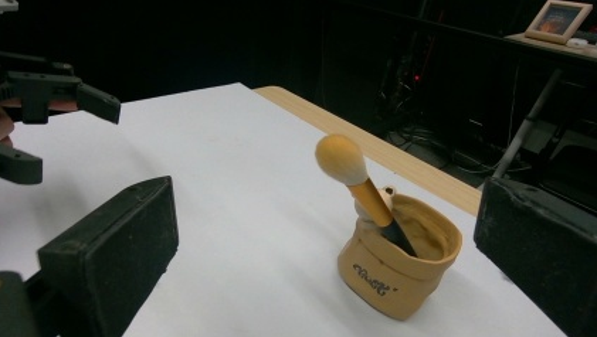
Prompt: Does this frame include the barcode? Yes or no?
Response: No.

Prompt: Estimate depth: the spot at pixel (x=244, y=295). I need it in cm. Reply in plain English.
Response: Roughly 26.0 centimeters from the viewpoint.

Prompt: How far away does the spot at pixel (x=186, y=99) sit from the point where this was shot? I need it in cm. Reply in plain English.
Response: Approximately 56.9 centimeters.

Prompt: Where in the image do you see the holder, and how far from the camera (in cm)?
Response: (x=400, y=271), 22.3 centimeters

